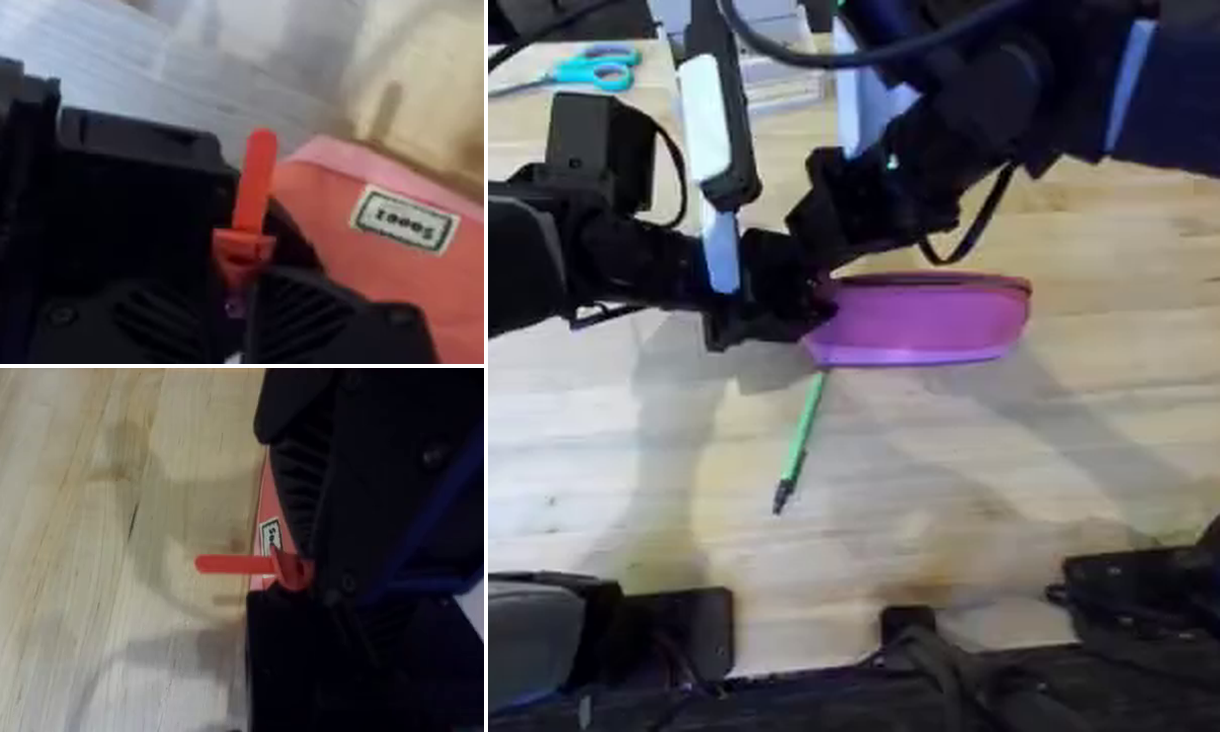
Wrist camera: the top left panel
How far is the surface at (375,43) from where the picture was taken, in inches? 11.5
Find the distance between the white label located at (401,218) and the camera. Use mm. 258
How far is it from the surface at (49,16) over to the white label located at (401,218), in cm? 20.5
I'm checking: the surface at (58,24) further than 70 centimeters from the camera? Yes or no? No.
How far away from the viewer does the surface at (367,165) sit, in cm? 27.1
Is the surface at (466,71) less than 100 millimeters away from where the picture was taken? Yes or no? No.
